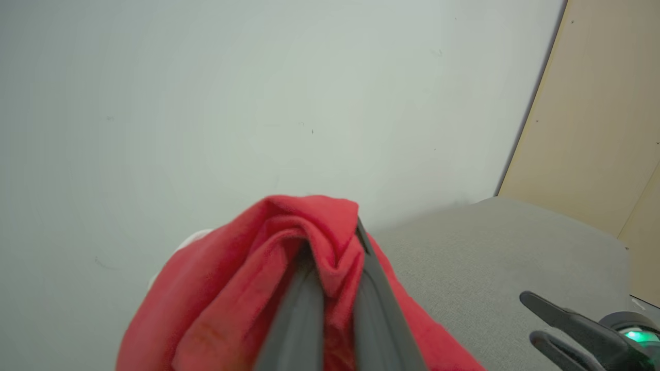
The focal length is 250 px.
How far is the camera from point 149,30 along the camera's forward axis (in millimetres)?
352

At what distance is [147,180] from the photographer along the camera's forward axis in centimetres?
41.8

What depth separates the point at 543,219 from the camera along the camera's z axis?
87.1 centimetres

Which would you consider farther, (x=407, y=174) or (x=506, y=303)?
(x=407, y=174)

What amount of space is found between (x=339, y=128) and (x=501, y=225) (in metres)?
0.61

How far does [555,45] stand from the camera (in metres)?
1.08

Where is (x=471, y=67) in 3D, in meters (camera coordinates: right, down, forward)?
(0.505, -0.463, 0.879)

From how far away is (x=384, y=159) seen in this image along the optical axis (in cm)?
78.8

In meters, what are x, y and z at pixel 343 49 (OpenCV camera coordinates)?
(0.032, -0.332, 0.560)

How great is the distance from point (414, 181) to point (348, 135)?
397 mm

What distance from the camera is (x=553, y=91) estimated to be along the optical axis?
1.13m

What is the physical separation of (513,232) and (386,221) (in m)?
0.39

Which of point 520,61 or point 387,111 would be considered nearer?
point 387,111

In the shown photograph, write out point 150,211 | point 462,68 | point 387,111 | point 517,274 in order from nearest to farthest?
point 150,211 → point 517,274 → point 387,111 → point 462,68

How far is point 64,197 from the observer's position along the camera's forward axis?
14.02 inches

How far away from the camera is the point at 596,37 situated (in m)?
0.94

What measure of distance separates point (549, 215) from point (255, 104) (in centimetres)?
109.2

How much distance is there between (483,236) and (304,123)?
584mm

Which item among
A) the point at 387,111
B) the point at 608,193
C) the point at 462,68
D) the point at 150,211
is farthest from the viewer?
the point at 608,193

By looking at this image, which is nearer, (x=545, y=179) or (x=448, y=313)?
(x=448, y=313)

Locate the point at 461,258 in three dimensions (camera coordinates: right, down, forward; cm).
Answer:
(32.0, 15.0, 60.2)

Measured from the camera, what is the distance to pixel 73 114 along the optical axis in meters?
0.33

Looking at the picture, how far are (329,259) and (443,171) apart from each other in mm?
1088
